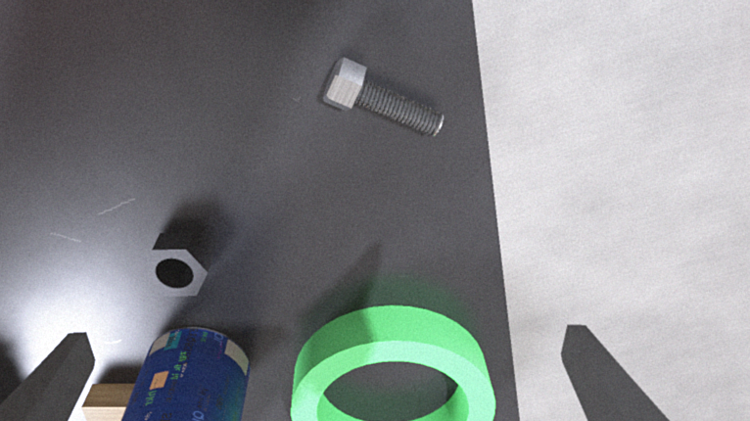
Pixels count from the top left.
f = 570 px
### Let me know the depth of the bolt. Measure in metres.
~0.209 m.

### Let me know the depth of the roll of tape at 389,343. Measure in metres.
~0.260 m.

### Let me know the depth of the block at 106,408. Measure in metres.
~0.300 m.

